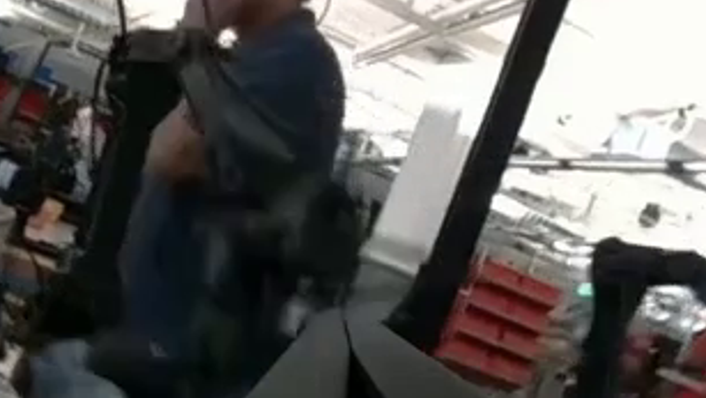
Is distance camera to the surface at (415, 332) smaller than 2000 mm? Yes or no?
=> Yes.
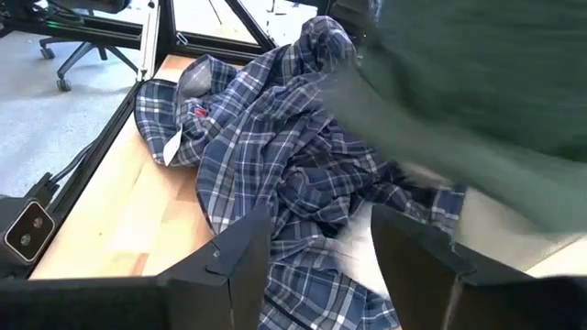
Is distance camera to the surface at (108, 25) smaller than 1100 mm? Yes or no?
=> Yes.
